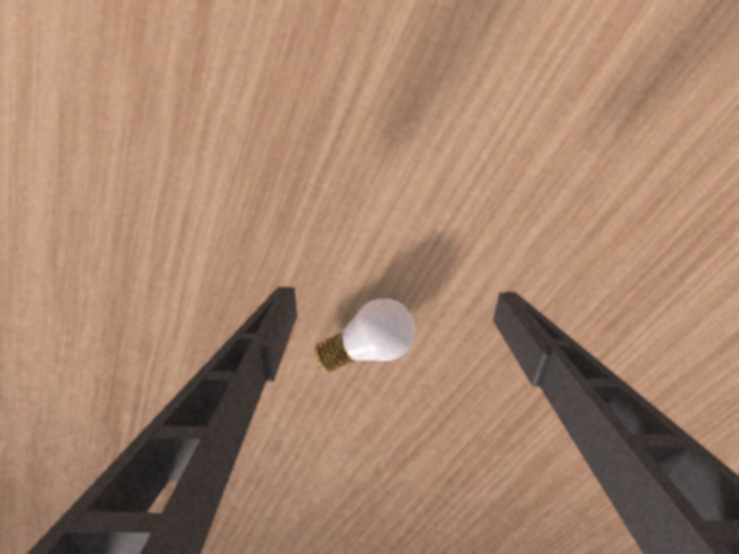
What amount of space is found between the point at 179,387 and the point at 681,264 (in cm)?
24.2

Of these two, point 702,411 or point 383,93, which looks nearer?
point 383,93

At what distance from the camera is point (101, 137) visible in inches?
4.19

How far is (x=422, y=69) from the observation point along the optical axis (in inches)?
4.05

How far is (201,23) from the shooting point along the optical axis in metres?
0.094

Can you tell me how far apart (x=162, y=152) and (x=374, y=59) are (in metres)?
0.077

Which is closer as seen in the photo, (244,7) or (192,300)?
(244,7)

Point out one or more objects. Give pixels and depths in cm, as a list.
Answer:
- bulb (370,336): 12.2 cm

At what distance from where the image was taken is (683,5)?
99 mm

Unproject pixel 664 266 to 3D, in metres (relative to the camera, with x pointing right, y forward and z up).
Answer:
(0.132, 0.143, 0.005)

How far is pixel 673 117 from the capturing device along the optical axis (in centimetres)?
11.4

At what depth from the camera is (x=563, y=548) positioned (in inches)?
10.47

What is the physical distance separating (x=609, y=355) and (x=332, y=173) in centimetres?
16.7

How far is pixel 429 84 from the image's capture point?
105 millimetres

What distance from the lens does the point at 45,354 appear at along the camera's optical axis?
0.145m

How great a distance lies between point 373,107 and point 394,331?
7.9cm

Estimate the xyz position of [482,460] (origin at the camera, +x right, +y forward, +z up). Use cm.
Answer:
(7.2, 20.2, -11.6)

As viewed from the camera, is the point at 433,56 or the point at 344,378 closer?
the point at 433,56
